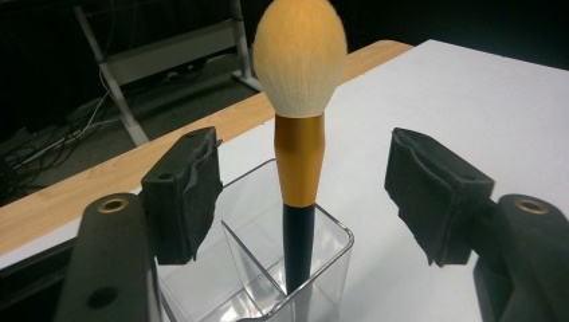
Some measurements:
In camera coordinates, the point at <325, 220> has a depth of 6.0 inches.
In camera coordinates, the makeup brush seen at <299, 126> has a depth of 5.0 inches.
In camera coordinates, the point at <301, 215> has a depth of 5.7 inches.
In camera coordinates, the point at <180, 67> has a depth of 80.3 inches.
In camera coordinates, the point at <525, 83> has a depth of 16.2 inches.
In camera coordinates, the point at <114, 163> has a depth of 14.2 inches.
